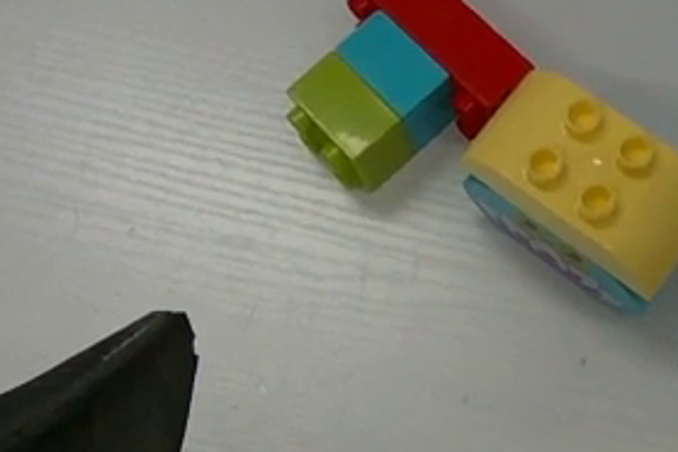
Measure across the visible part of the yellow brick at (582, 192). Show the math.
Physical size ≈ 3.4 cm
Edge pixels: (554, 232), (634, 122)
Apparent size = √((634 - 554)² + (232 - 122)²) = 136 px
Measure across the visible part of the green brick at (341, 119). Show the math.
Physical size ≈ 4.1 cm
Edge pixels: (301, 76), (392, 174)
Apparent size = √((392 - 301)² + (174 - 76)²) = 134 px
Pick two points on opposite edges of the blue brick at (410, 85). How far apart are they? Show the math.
Physical size ≈ 4.0 cm
Edge pixels: (362, 25), (444, 127)
Apparent size = √((444 - 362)² + (127 - 25)²) = 131 px
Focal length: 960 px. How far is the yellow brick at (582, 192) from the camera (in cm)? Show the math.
Distance = focal length · physical size / apparent size = 960 · 3.4 / 136 = 24.0 cm
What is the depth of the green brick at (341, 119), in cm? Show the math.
Distance = focal length · physical size / apparent size = 960 · 4.1 / 134 = 29.4 cm
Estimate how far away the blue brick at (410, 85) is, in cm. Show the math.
Distance = focal length · physical size / apparent size = 960 · 4.0 / 131 = 29.3 cm
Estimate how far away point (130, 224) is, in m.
0.306
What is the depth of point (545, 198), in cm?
23.7
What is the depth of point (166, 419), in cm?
13.8
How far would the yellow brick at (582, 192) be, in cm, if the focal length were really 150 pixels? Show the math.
Distance = focal length · physical size / apparent size = 150 · 3.4 / 136 = 3.8 cm
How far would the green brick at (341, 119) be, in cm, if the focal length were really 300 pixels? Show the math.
Distance = focal length · physical size / apparent size = 300 · 4.1 / 134 = 9.2 cm
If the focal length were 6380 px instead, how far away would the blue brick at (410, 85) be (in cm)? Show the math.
Distance = focal length · physical size / apparent size = 6380 · 4.0 / 131 = 194.8 cm
